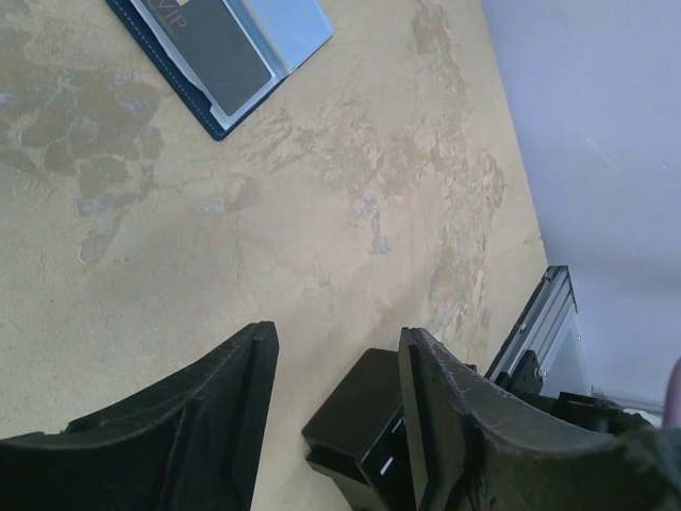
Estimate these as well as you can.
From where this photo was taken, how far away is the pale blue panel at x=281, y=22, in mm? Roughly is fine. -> 339 millimeters
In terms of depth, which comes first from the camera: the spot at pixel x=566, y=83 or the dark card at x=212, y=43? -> the dark card at x=212, y=43
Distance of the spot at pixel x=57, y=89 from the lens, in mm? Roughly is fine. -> 254 millimeters
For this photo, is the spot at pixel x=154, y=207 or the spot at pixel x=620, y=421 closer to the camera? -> the spot at pixel x=154, y=207
